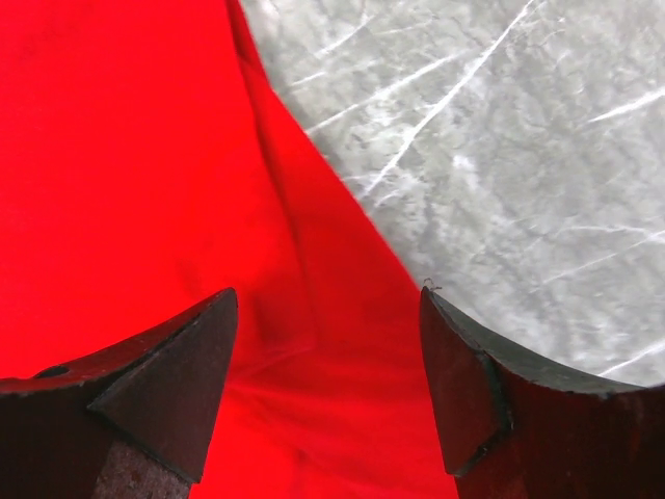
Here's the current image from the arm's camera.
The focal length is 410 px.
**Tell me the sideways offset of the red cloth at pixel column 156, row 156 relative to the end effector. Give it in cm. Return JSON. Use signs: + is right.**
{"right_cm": -6}

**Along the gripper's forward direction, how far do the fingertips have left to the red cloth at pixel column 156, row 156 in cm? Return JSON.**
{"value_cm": 4}

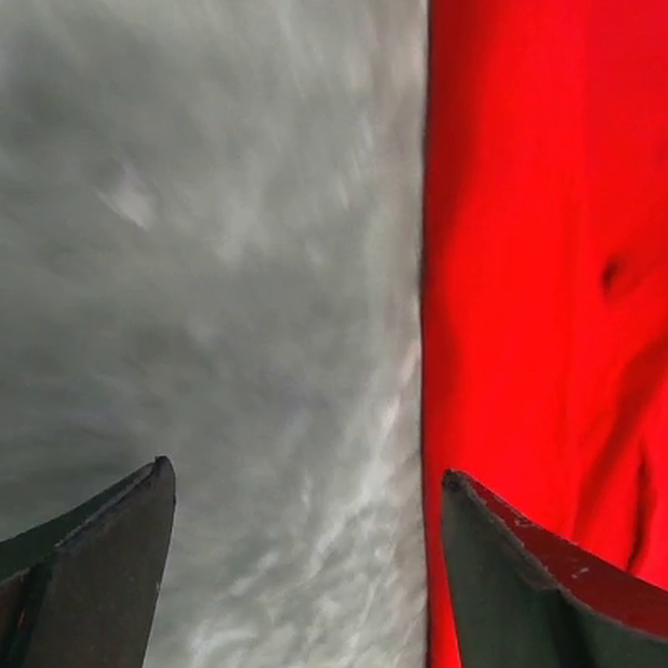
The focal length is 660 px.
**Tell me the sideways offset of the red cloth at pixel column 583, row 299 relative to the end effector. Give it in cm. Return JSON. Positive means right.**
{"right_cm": 10}

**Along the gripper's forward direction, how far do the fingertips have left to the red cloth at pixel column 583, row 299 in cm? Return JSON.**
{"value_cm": 11}

